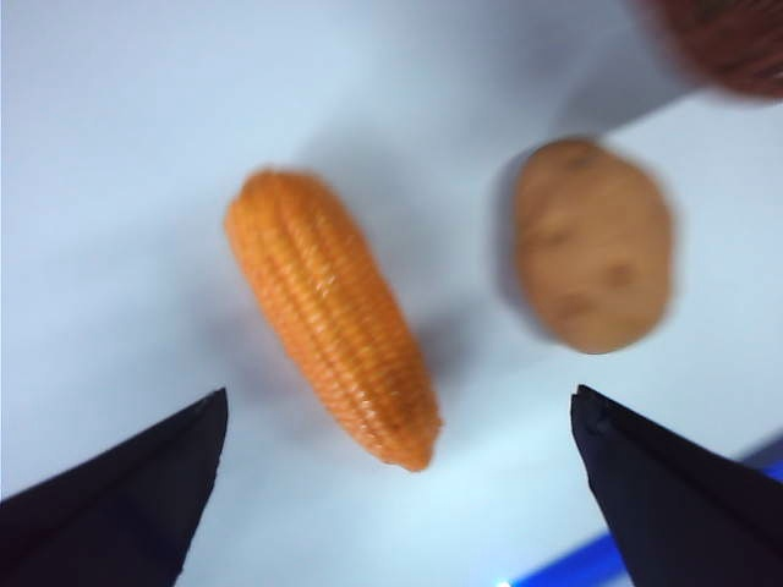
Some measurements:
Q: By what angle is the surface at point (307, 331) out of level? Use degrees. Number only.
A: 31
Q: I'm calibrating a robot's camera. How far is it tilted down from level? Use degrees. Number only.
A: 83
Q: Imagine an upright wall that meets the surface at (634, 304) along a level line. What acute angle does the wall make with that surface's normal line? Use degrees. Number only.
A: 20
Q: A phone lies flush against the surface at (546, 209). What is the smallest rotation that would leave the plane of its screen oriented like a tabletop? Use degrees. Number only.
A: 53
